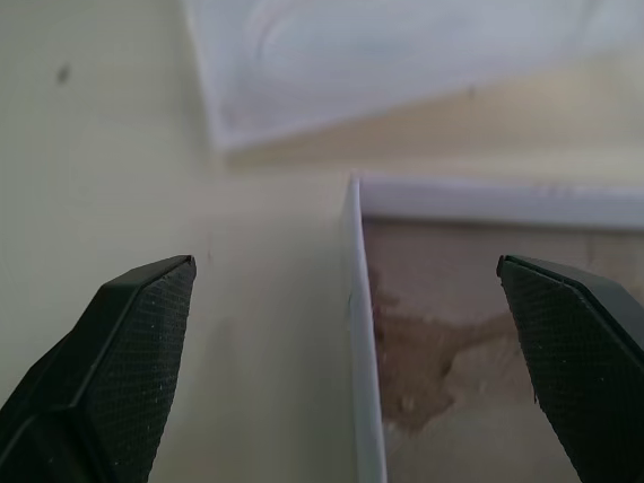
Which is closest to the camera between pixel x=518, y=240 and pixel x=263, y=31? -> Pixel x=518, y=240
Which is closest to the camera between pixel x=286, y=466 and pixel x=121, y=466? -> Pixel x=121, y=466
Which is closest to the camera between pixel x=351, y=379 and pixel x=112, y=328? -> Pixel x=112, y=328
